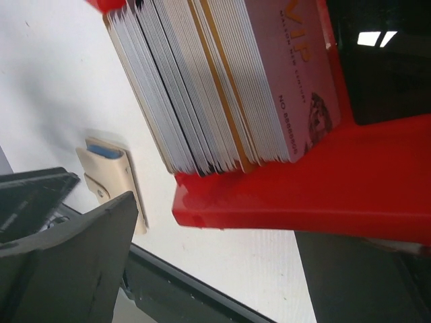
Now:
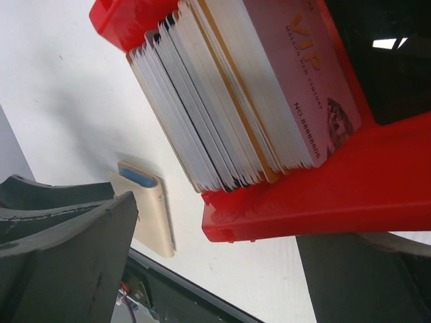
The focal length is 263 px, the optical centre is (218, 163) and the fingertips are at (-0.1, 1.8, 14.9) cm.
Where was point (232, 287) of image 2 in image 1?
[204, 265]
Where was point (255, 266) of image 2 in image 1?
[226, 244]
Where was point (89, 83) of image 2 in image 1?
[57, 53]
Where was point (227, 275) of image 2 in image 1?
[200, 253]
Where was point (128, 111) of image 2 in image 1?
[97, 83]
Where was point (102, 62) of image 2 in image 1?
[73, 30]
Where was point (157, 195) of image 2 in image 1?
[124, 167]
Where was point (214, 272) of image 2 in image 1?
[187, 251]
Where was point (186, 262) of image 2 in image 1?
[159, 240]
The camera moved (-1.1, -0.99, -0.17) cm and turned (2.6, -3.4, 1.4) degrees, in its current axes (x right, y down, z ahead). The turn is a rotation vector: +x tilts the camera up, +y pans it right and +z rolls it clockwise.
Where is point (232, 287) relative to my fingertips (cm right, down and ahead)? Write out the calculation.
Match in image 1: (204, 265)
Lens distortion: small
Corrected for the turn = (204, 265) rotated by (-2.6, 3.4, -1.4) degrees = (222, 279)
Parallax in x = 222 - 232 = -10 px
Pixels from centre = 222 - 218 = 4 px
Depth = (focal length * move right - pixels from centre * move ahead) / parallax = (263 * (-1.1) - 4 * (-0.17)) / (-10) = (-289.3 - (-0.68)) / (-10) = -288.62 / (-10) = 28.9 cm
Right of the camera = (x - centre x) * depth / focal length = (232 - 218) * 28.9 / 263 = 1.5 cm
Down from the camera = (y - centre y) * depth / focal length = (287 - 163) * 28.9 / 263 = 13.6 cm
Offset = (right, down, depth) - fingertips = (1.5, 13.6, 28.9) - (-0.1, 1.8, 14.9) = (1.6, 11.8, 14.0) cm
Would closing now pinch that exact spot? no
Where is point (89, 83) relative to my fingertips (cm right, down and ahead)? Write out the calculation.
Match in image 1: (57, 53)
Lens distortion: small, but the shift is too small to rely on once the turn is undone
Estimated depth: about 27.7 cm
Right of the camera: about -13.9 cm
Down from the camera: about -8.5 cm
Offset = (right, down, depth) - fingertips = (-13.9, -8.5, 27.7) - (-0.1, 1.8, 14.9) = (-13.8, -10.3, 12.8) cm
Would closing now pinch that exact spot? no
